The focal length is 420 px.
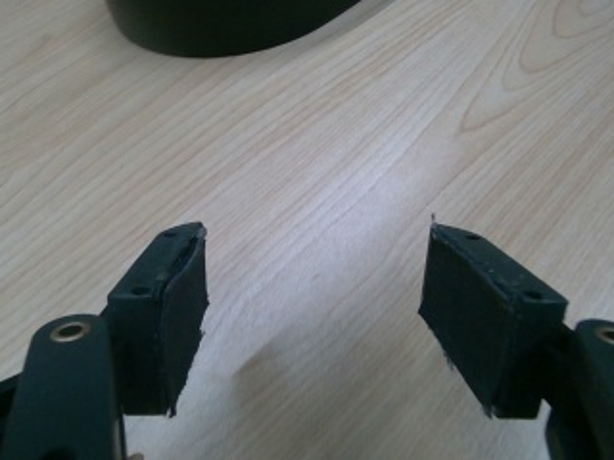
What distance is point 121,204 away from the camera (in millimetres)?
156

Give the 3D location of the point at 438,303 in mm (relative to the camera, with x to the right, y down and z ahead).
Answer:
(29, 16, 94)

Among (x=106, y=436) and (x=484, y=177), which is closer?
(x=106, y=436)

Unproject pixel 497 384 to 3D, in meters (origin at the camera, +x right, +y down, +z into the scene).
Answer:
(0.033, 0.027, 0.075)

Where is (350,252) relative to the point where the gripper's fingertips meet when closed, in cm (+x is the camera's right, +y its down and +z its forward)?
(1.3, 0.0, 2.5)

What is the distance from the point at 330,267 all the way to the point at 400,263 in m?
0.022

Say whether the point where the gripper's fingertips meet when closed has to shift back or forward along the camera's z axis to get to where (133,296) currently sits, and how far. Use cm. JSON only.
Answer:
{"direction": "back", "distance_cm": 4.6}

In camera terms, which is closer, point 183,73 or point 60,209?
point 60,209

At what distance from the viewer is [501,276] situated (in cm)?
7.7

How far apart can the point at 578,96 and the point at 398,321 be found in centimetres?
12.2

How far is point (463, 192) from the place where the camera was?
0.490ft

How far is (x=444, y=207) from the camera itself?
0.479ft

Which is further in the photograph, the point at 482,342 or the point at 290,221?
the point at 290,221

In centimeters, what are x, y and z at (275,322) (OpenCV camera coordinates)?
(-1.0, 2.8, 12.6)

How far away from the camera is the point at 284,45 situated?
0.207m

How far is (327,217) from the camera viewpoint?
0.481 ft

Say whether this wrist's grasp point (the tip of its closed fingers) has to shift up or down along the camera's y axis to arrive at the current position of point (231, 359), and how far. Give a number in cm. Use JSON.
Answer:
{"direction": "down", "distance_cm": 3.0}

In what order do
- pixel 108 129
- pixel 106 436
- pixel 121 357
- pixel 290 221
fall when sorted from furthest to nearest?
pixel 108 129
pixel 290 221
pixel 121 357
pixel 106 436

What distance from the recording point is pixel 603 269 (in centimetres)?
13.0

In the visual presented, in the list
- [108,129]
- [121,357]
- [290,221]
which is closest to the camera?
[121,357]

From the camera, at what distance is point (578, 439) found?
0.212ft

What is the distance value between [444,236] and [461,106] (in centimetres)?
10.1

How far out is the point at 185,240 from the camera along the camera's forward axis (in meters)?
0.090

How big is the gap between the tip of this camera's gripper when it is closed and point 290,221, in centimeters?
3.5

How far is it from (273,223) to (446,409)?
7.7 cm

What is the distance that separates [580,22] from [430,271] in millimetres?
174

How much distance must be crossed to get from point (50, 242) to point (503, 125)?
177mm
